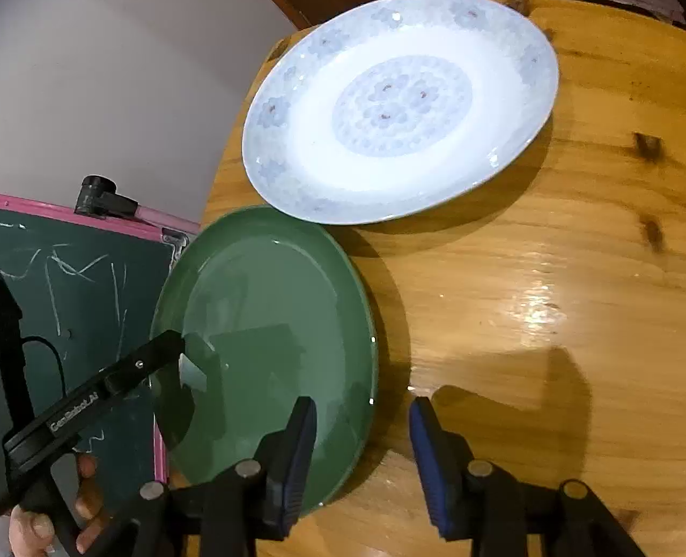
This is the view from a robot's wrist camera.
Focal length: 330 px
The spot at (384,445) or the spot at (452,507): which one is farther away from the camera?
the spot at (384,445)

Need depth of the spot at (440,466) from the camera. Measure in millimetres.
72 millimetres

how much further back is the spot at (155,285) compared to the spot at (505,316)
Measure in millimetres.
306 millimetres

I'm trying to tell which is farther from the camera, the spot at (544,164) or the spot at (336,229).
the spot at (336,229)

